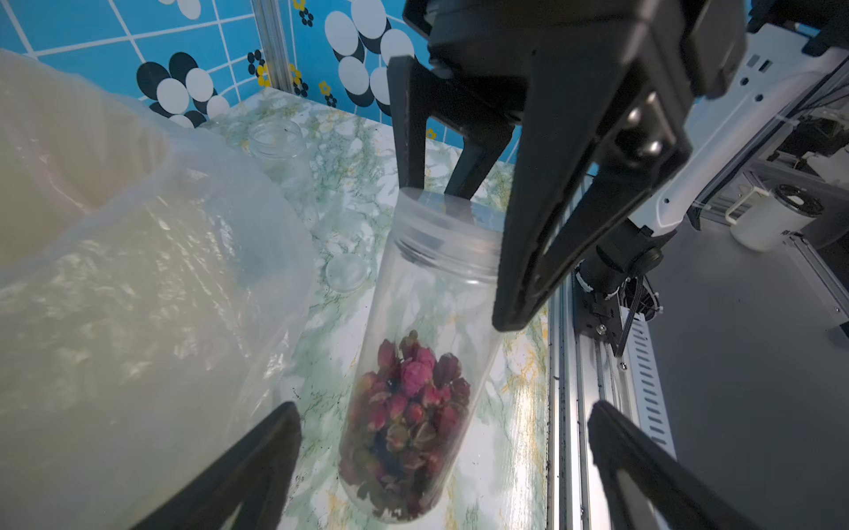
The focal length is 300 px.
Question: If a depth image from this camera shows near things brighter, would the tall jar at 427,320 appear darker than the loose lid?
Answer: No.

Question: If the two objects were slid sideways until they lined up along the camera's line of sight, which would be blocked from view, the dried flower tea or the loose lid?
Answer: The loose lid.

Question: Which direction should the dried flower tea be pushed, away from the camera or toward the camera, so it ends up the same distance from the lens as the empty jar at 275,142?
Answer: Away from the camera.

Question: If the box drawn around the empty jar at 275,142 is expanded until it covers the dried flower tea too, which vertical edge of the box stays where it was, the left or right one?
Answer: Left.

Question: To stop the empty jar at 275,142 from being pushed sideways into the tall jar at 427,320, which side of the empty jar at 275,142 should a stopper go on, right or left, as the camera sees it?
Answer: Right.

